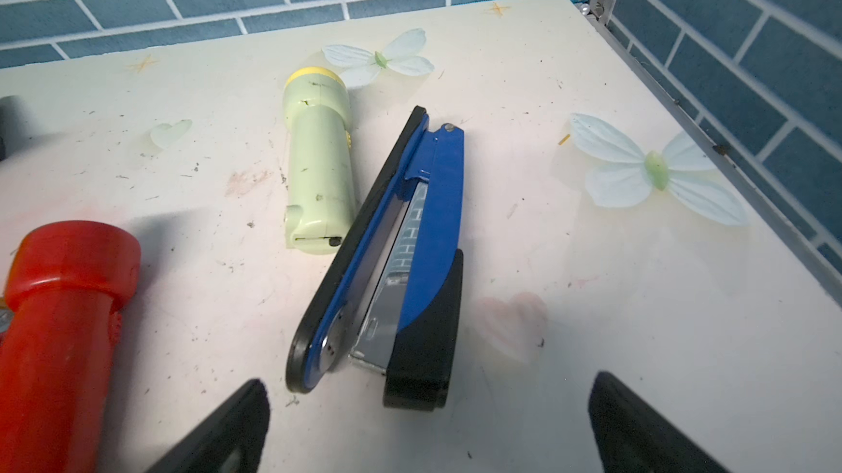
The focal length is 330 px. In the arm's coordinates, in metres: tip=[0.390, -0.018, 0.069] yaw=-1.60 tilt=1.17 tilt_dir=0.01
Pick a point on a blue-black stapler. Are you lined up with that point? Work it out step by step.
Blue-black stapler: pixel (394, 331)
Spot straight below the gripper: (431, 423)
Offset right in the picture ≈ -0.013 m
Offset up in the picture ≈ 0.024 m
Picture right, in the arm's axes = (cos(yaw), sin(yaw)) = (cos(-1.60), sin(-1.60)) = (-0.029, -1.000)
Picture up, in the arm's axes = (-sin(yaw), cos(yaw)) = (1.000, -0.029)
Move = offset right × picture right + offset up × picture up = -0.013 × (-0.029, -1.000) + 0.024 × (1.000, -0.029) = (0.024, 0.012) m
New position = tip + move = (0.390, -0.018) + (0.024, 0.012) = (0.414, -0.006) m
Distance to move = √(0.024² + 0.012²) = 0.027 m
Lined up (within 0.02 m)? 0.027 ≥ 0.02, so no
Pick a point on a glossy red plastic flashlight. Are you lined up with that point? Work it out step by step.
Glossy red plastic flashlight: pixel (36, 422)
Spot straight below the gripper: (431, 423)
Offset right in the picture ≈ -0.138 m
Offset up in the picture ≈ -0.006 m
Picture right, in the arm's axes = (cos(yaw), sin(yaw)) = (cos(-1.60), sin(-1.60)) = (-0.029, -1.000)
Picture up, in the arm's axes = (-sin(yaw), cos(yaw)) = (1.000, -0.029)
Move = offset right × picture right + offset up × picture up = -0.138 × (-0.029, -1.000) + (-0.006) × (1.000, -0.029) = (-0.002, 0.138) m
New position = tip + move = (0.390, -0.018) + (-0.002, 0.138) = (0.388, 0.120) m
Distance to move = √((-0.002)² + 0.138²) = 0.138 m
Lined up (within 0.02 m)? 0.138 ≥ 0.02, so no
